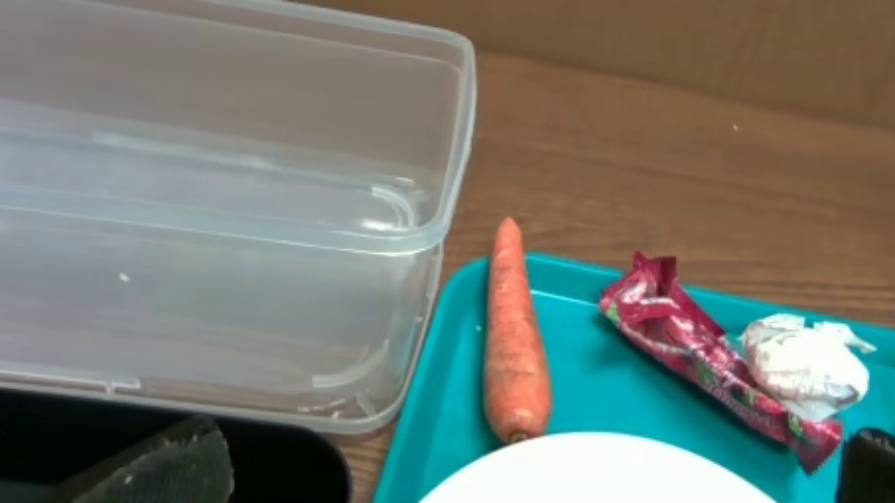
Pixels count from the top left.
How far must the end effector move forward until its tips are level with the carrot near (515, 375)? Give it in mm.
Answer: 144 mm
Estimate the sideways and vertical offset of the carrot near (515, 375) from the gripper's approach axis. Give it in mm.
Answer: left 8 mm / down 102 mm
